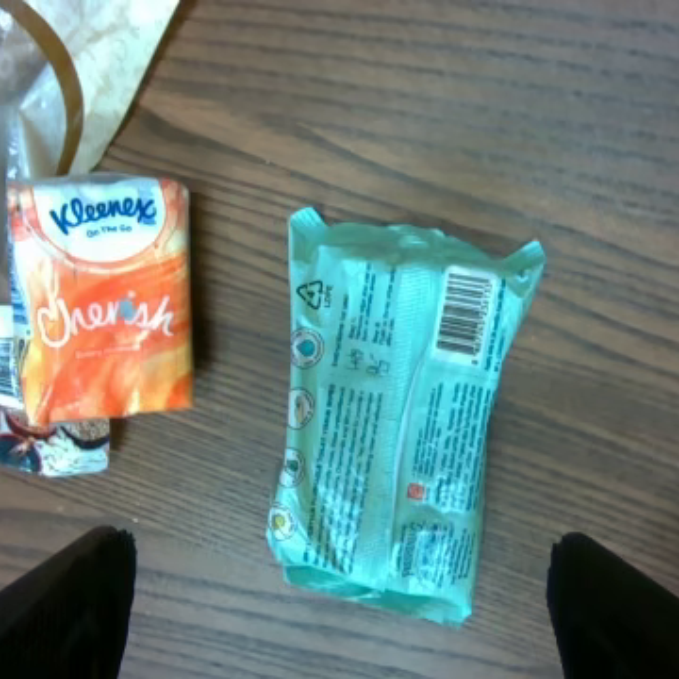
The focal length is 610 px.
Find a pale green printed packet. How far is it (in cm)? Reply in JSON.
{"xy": [412, 304], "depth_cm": 18.6}
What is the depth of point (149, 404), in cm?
20.1
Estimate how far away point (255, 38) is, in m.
0.201
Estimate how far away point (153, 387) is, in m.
0.199
